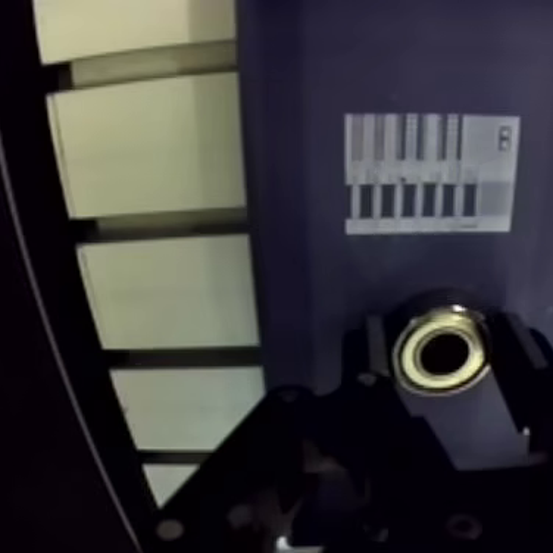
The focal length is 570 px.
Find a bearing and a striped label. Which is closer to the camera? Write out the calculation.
Bearing: at (444, 350), depth ≈ 17.9 cm
Striped label: at (430, 175), depth ≈ 15.7 cm
Depths: 15.7 < 17.9
Closer: striped label
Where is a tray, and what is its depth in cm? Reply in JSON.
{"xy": [303, 178], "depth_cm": 15.5}
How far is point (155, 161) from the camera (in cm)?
15.7
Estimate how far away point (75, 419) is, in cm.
18.9
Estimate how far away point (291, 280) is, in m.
0.17
